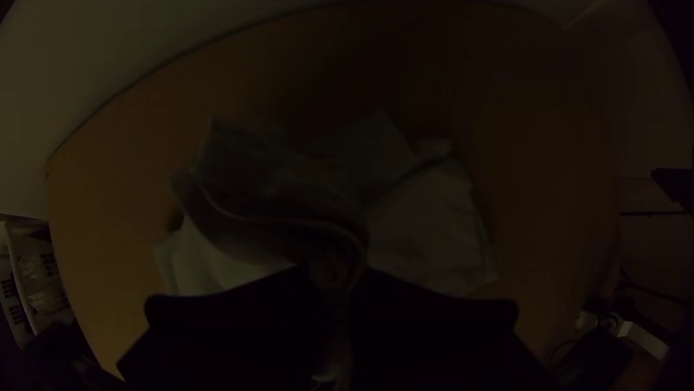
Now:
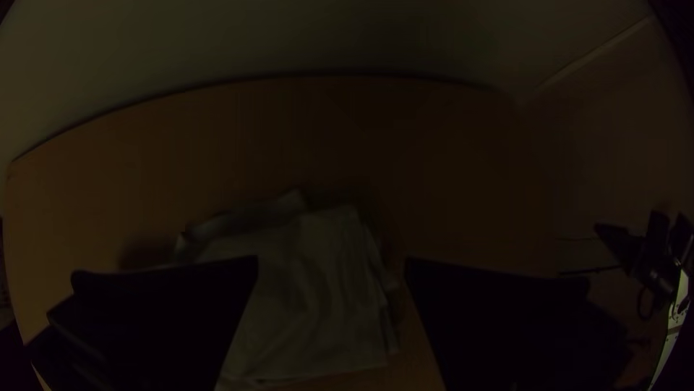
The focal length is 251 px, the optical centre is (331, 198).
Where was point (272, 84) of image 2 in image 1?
[326, 14]
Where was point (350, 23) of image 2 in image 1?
out of view
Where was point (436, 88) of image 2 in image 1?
[487, 11]
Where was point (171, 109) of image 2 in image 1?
[222, 54]
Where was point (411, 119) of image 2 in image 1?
[472, 40]
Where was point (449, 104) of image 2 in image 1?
[503, 26]
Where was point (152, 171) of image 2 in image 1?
[212, 118]
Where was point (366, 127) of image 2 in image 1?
[432, 48]
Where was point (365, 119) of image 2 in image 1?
[429, 40]
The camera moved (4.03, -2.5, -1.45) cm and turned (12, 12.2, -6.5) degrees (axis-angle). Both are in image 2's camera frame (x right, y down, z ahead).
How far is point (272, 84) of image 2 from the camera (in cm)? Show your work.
Same point in image 1: (326, 14)
Lens distortion: too large to triangulate
Depth by eye ~ 32.1 cm
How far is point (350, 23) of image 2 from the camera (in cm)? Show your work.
Same point in image 1: out of view, so can't triangulate
Depth by eye ~ 28.5 cm
